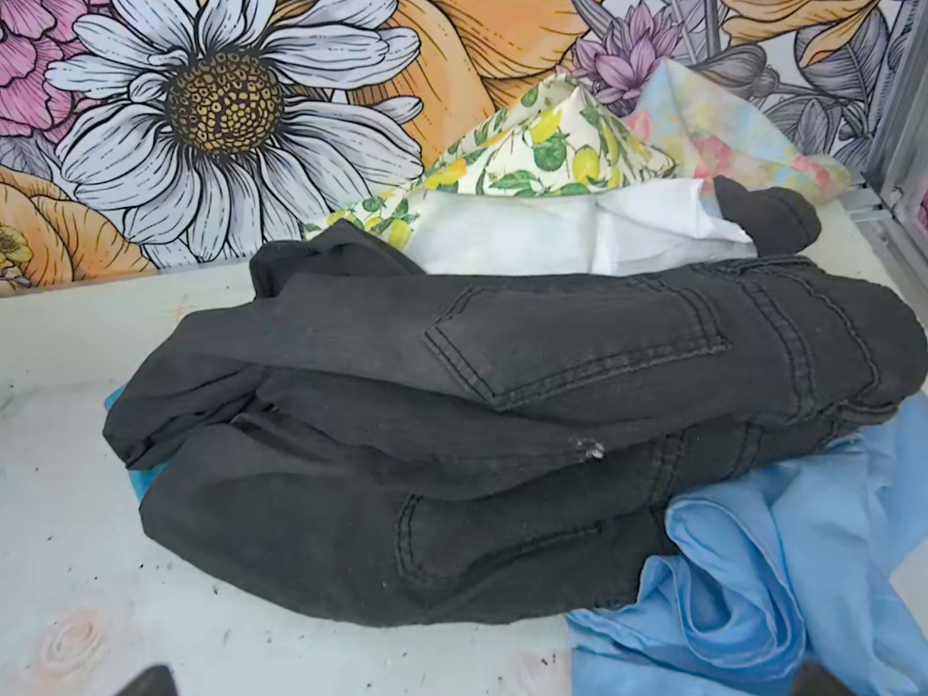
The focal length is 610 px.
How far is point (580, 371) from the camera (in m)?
0.282
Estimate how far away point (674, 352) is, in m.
0.273
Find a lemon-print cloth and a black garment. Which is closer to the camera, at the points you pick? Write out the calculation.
Lemon-print cloth: at (555, 146), depth: about 36.6 cm
Black garment: at (427, 444), depth: about 28.6 cm
Depths: 28.6 < 36.6
Closer: black garment
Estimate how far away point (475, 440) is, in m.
0.279
